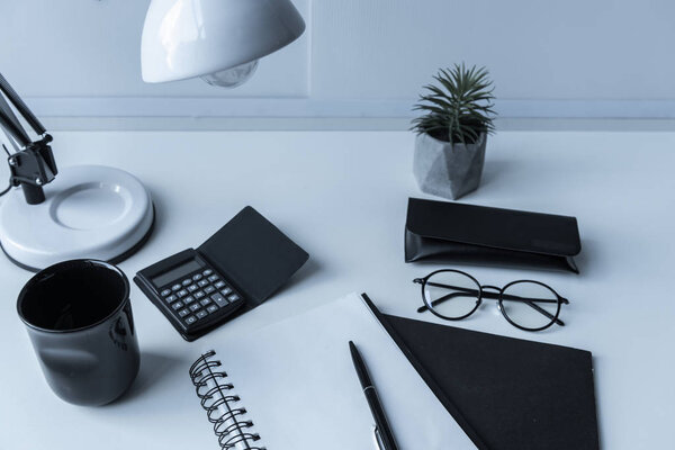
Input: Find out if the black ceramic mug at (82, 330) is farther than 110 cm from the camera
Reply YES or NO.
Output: NO.
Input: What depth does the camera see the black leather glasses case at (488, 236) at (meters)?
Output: 0.925 m or so.
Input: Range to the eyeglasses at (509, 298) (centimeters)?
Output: 89.0 cm.
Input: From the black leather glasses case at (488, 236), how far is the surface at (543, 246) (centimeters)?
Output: Estimated: 4.9 cm.
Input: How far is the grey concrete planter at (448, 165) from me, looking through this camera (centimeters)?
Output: The camera is 98.2 cm from the grey concrete planter at (448, 165).
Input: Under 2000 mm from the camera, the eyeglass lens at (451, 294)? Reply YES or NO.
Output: YES.
